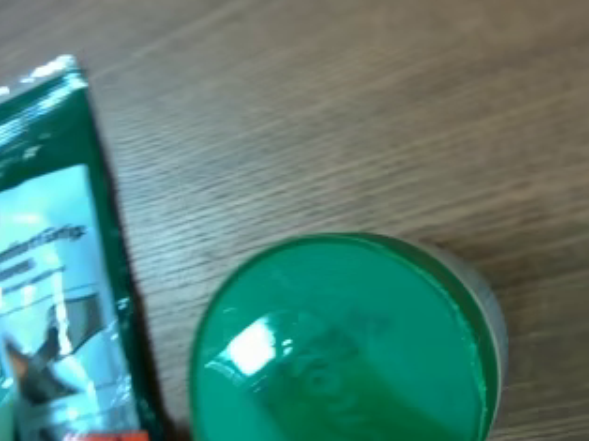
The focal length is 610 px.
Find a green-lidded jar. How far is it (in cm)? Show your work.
Position in the image: (351, 348)
Opposite edges: (191, 354), (492, 418)
Apparent size = sqrt((492 - 191)**2 + (418 - 354)**2) = 308 px
Real size ~ 6.5 cm
Depth = focal length * real size / apparent size = 610 * 6.5 / 308 = 12.9 cm
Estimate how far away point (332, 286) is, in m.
0.123
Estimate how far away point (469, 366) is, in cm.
11.7
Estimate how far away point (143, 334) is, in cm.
23.6
